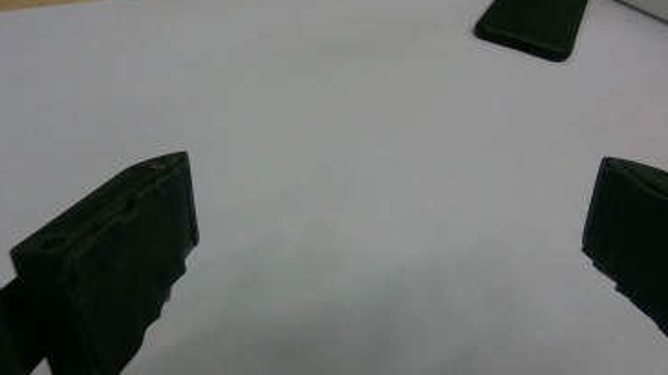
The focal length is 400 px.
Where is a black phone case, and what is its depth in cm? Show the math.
Position in the image: (529, 22)
Edges: (497, 0), (579, 26)
Apparent span = √((579 - 497)² + (26 - 0)²) = 86 px
Physical span ≈ 7.2 cm
Depth = focal length · physical span / apparent span = 400 · 7.2 / 86 = 33.5 cm
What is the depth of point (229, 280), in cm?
16.1
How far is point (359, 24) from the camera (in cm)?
32.4
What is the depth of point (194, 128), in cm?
22.2
